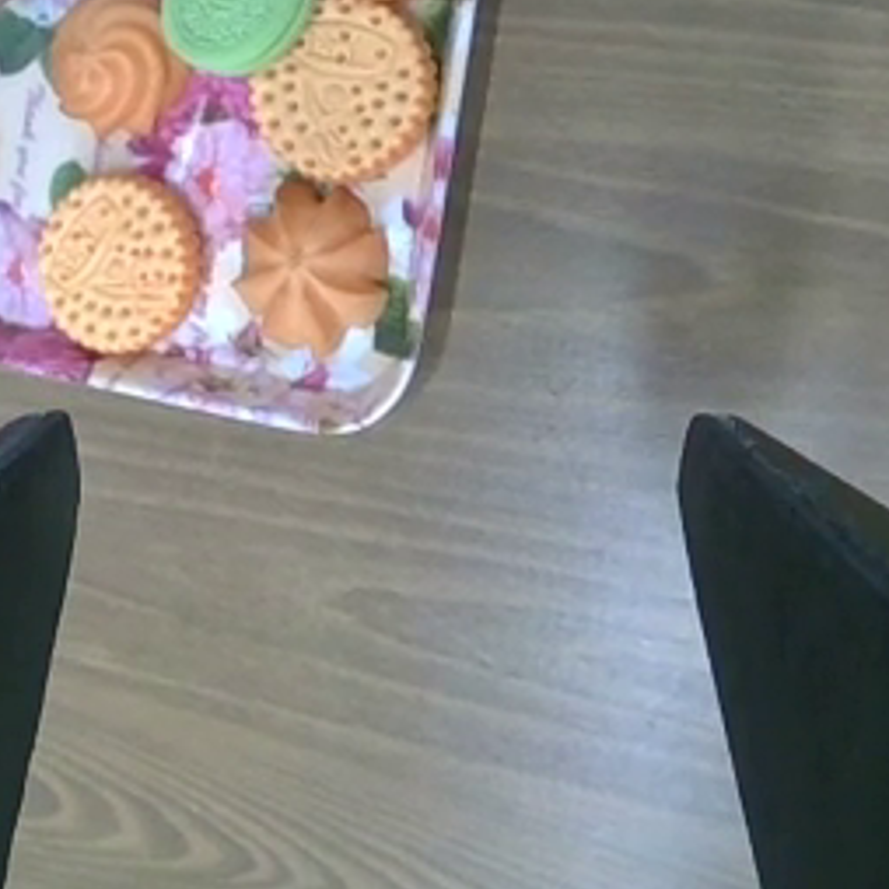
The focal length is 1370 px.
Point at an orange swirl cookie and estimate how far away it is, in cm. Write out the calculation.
Location: (117, 71)
Opposite edges: (83, 0), (144, 130)
Size in pixels = √((144 - 83)² + (130 - 0)²) = 144 px
True size ≈ 3.8 cm
Distance = focal length · true size / size in pixels = 1370 · 3.8 / 144 = 36.2 cm
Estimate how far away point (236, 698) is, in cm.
37.1
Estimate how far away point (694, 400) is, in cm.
32.7
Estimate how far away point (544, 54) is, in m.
0.34
